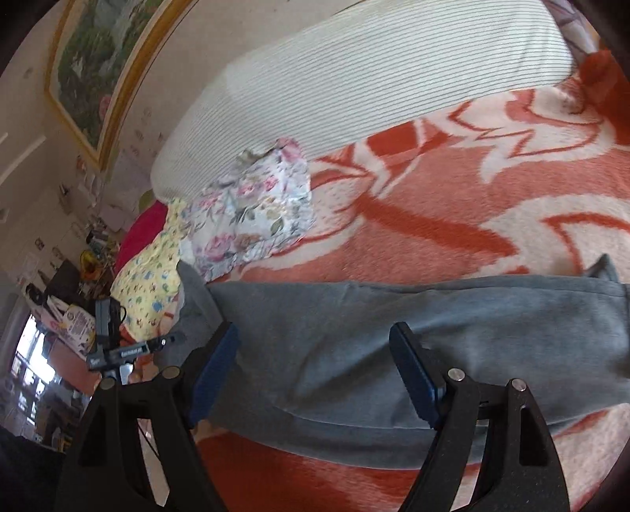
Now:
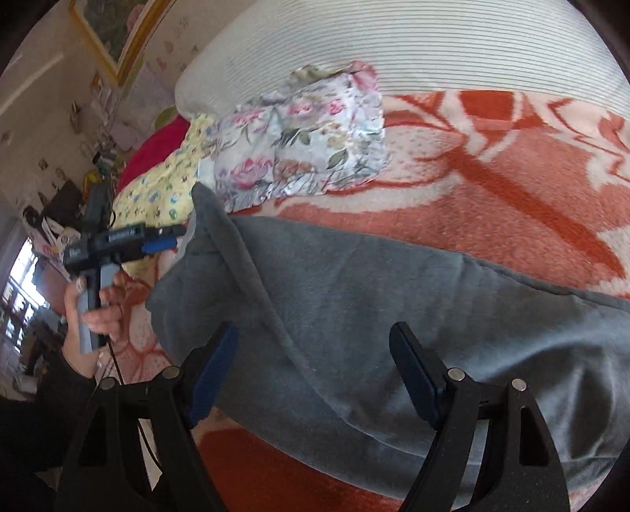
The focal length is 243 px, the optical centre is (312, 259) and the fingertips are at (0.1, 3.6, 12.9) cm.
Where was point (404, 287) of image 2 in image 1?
[307, 314]
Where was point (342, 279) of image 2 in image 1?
[272, 317]
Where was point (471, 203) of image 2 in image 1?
[367, 238]
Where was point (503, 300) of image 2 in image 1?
[369, 307]
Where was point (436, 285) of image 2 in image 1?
[325, 308]
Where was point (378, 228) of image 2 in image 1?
[303, 275]
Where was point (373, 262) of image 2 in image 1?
[291, 301]
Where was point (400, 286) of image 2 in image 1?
[304, 314]
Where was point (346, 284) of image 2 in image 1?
[275, 320]
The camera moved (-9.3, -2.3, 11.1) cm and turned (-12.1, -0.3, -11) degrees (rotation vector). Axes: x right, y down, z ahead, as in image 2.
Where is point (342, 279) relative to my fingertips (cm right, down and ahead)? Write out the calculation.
In image 1: (272, 317)
Lens distortion: small
Without the rotation = (272, 317) rotated by (12.1, 0.3, 11) degrees = (269, 257)
Parallax in x = 269 - 342 = -73 px
Pixels from centre = 269 - 312 = -43 px
Depth = (focal length * move right - pixels from centre * move ahead) / parallax = (243 * (-9.3) - (-43) * 11.1) / (-73) = (-2259.9 - (-477.3)) / (-73) = -1782.6 / (-73) = 24.4 cm
Right of the camera = (x - centre x) * depth / focal length = (342 - 312) * 24.4 / 243 = 3.0 cm
Down from the camera = (y - centre y) * depth / focal length = (279 - 259) * 24.4 / 243 = 2.0 cm
From the fingertips = (right, down, depth) - fingertips = (3.0, 2.0, 24.4) - (0.1, 3.6, 12.9) = (2.9, -1.6, 11.5) cm
Would closing now pinch that exact spot? no
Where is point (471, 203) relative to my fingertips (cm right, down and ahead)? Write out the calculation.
In image 1: (367, 238)
Lens distortion: too large to triangulate
Estimated depth: about 23.9 cm
Right of the camera: about 18.9 cm
Down from the camera: about -6.7 cm
From the fingertips = (right, down, depth) - fingertips = (18.9, -6.7, 23.9) - (0.1, 3.6, 12.9) = (18.8, -10.3, 11.0) cm
Would closing now pinch that exact spot? no
